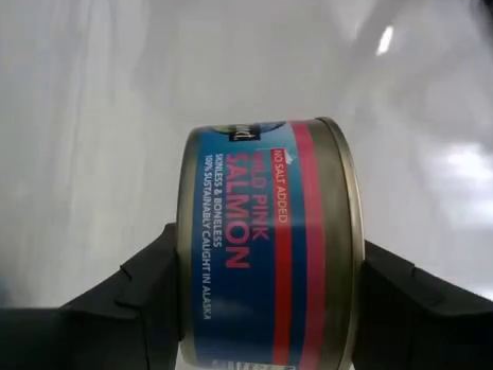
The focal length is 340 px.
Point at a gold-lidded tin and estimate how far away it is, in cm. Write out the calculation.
Position in the image: (269, 228)
Opposite edges: (177, 243), (363, 243)
Apparent size = 363 - 177 = 186 px
Actual size: about 4.4 cm
Depth = focal length * actual size / apparent size = 340 * 4.4 / 186 = 8.0 cm
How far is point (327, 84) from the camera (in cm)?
29.2
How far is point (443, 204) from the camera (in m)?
0.26
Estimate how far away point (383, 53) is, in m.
0.32
